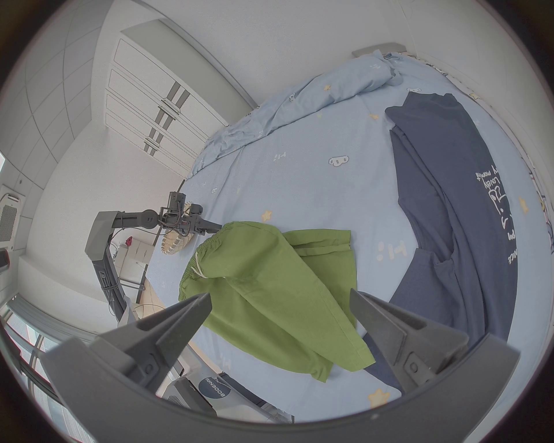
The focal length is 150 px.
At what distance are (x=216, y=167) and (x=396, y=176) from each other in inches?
35.97

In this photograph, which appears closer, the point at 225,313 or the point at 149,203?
the point at 225,313

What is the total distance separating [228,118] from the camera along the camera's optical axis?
121.8 centimetres

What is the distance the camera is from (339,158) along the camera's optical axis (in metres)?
0.35

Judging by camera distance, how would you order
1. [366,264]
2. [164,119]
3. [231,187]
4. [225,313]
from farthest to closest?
[164,119] → [231,187] → [225,313] → [366,264]

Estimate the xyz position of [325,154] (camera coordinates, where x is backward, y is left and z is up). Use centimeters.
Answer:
(-38.0, -13.6, 18.7)

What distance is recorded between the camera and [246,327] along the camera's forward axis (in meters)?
0.25

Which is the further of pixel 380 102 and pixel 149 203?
pixel 149 203

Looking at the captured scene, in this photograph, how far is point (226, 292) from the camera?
1.137 ft

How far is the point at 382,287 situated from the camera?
189 mm

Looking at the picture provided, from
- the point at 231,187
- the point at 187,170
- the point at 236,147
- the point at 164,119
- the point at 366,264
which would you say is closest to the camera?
the point at 366,264

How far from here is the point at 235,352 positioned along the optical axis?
270mm

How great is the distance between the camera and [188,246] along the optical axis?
61.9cm

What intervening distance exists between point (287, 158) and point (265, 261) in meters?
0.34

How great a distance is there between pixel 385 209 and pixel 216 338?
49.1cm

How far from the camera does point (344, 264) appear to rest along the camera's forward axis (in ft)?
0.77

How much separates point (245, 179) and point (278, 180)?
18.3 centimetres

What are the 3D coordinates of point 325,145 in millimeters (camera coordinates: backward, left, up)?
(-397, -145, 225)

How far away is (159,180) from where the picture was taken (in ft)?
7.13

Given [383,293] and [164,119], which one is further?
[164,119]

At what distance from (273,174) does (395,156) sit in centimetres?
34.7

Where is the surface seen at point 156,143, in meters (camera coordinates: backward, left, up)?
(-1.525, 1.605, 1.058)

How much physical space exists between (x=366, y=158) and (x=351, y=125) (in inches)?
6.12
